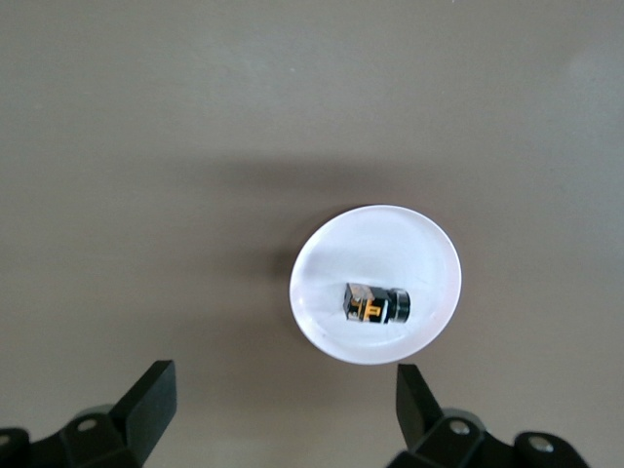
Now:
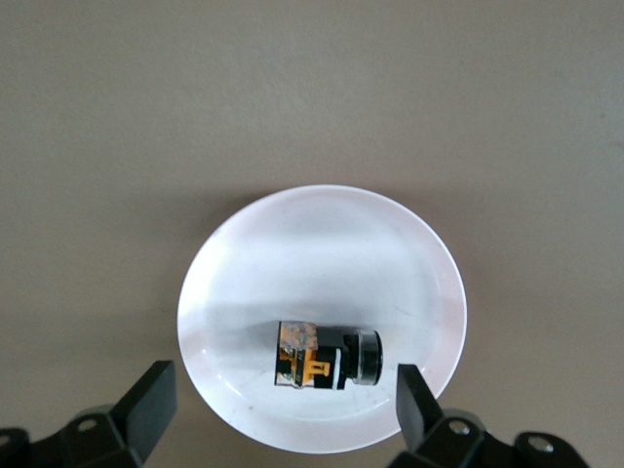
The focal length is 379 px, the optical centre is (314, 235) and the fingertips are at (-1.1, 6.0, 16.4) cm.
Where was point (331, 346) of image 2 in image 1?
[382, 298]
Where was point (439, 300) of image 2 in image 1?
[444, 276]
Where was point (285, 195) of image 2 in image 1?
[357, 210]
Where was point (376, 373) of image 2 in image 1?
[406, 316]
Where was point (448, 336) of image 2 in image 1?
[448, 298]
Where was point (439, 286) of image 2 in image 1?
[445, 267]
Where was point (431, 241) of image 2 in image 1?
[443, 240]
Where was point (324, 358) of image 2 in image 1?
[377, 305]
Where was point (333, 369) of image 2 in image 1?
[382, 311]
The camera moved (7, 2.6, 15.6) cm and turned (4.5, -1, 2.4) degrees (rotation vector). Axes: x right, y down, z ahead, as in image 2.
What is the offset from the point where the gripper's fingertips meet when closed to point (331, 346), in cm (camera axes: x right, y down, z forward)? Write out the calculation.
Match in image 1: (382, 298)
Lens distortion: small
With the camera's turn undone = (382, 298) rotated by (-4.5, 1, -2.4) degrees = (393, 326)
Parallax in x = 393 − 331 = 62 px
Pixels from centre = 393 − 314 = 79 px
Depth = (focal length × move right − pixels from centre × move ahead) / parallax = (379 × 7 − 79 × 15.6) / 62 = (2653 − 1232.4) / 62 = 1420.6 / 62 = 22.9 cm
Right of the camera = (x − centre x) × depth / focal length = (331 − 314) × 22.9 / 379 = 1.0 cm
Down from the camera = (y − centre y) × depth / focal length = (346 − 235) × 22.9 / 379 = 6.7 cm
From the fingertips = (right, down, depth) − fingertips = (1.0, 6.7, 22.9) − (-1.1, 6.0, 16.4) = (2.1, 0.7, 6.5) cm
If I closed now, would that point be between the fingertips? no
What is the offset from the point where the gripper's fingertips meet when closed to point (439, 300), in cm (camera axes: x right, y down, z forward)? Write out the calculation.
Match in image 1: (444, 276)
Lens distortion: small, but the parallax is too slight for a reliable depth
Estimated depth ≈ 25.4 cm
Right of the camera = (x − centre x) × depth / focal length = (439 − 314) × 25.4 / 379 = 8.4 cm
Down from the camera = (y − centre y) × depth / focal length = (300 − 235) × 25.4 / 379 = 4.4 cm
From the fingertips = (right, down, depth) − fingertips = (8.4, 4.4, 25.4) − (-1.1, 6.0, 16.4) = (9.5, -1.6, 9.0) cm
If I closed now, would that point be between the fingertips? no
